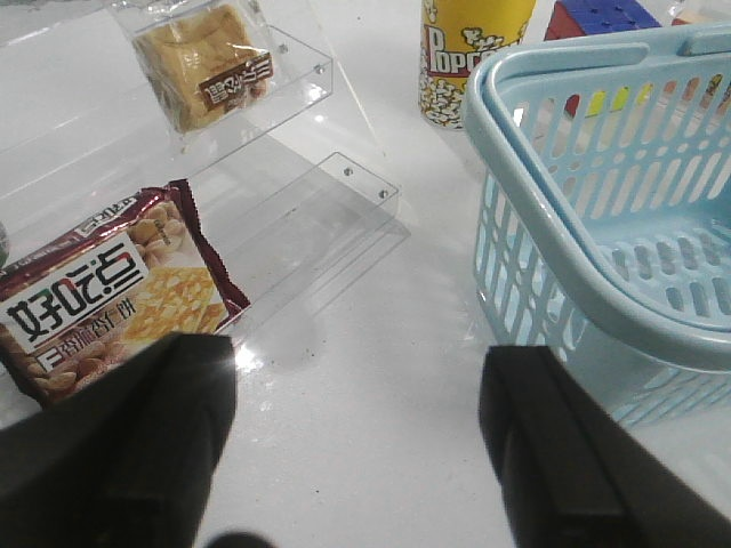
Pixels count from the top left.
Q1. If you stretched a string from pixel (x=272, y=321) straight to pixel (x=195, y=417), how long would it be?
A1. roughly 36.1 cm

Q2. If you stretched a string from pixel (x=595, y=301) straight to pixel (x=240, y=264), how long would it be?
A2. roughly 31.7 cm

Q3. If you stretched a string from pixel (x=94, y=271) straight to pixel (x=284, y=373), how long would it be?
A3. roughly 15.4 cm

Q4. What's the camera's distance to pixel (x=284, y=373)?
A4. roughly 41.5 cm

Q5. What's the distance to pixel (x=272, y=321) from the camera position?
A5. roughly 44.4 cm

Q6. What is the depth value of pixel (x=94, y=271)?
A6. roughly 32.7 cm

Q7. What's the camera's distance to pixel (x=240, y=264)?
A7. roughly 48.1 cm

